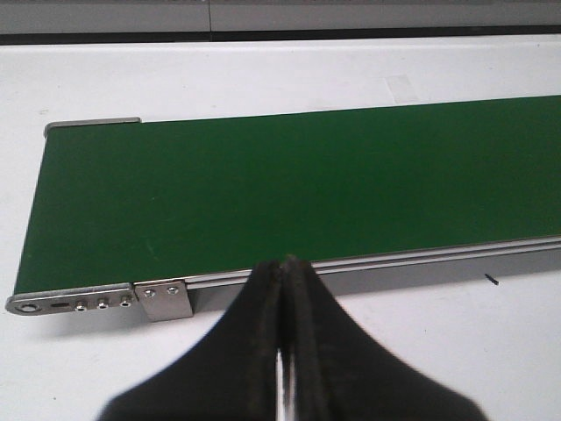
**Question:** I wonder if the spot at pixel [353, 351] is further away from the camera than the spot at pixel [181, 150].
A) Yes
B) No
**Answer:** B

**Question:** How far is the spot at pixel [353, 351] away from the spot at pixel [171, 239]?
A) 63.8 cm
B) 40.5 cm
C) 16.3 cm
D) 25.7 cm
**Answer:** D

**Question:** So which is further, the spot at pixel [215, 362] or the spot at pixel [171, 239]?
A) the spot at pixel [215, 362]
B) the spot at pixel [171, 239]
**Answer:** B

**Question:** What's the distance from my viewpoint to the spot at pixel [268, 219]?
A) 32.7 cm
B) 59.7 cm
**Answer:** A

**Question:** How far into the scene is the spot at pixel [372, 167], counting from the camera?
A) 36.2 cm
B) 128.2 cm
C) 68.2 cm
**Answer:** A

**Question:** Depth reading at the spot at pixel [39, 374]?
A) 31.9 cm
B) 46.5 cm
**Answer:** A

